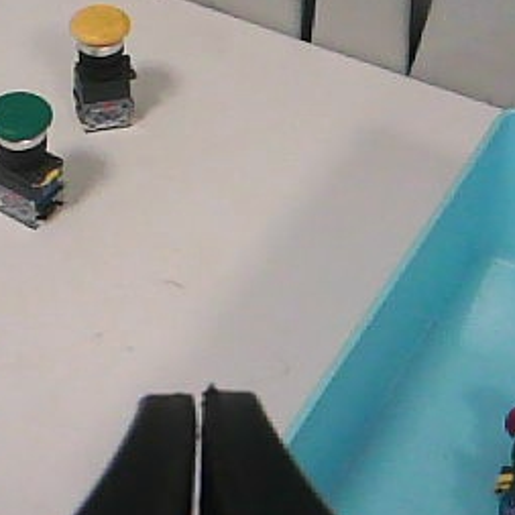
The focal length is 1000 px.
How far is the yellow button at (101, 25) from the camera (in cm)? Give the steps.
True size ≈ 3.7 cm
Edges: (70, 25), (129, 25)
Size in pixels = 129 - 70 = 59 px
Distance = focal length * true size / size in pixels = 1000 * 3.7 / 59 = 62.7 cm
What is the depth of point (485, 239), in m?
0.577
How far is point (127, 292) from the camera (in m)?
0.573
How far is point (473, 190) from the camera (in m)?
0.515
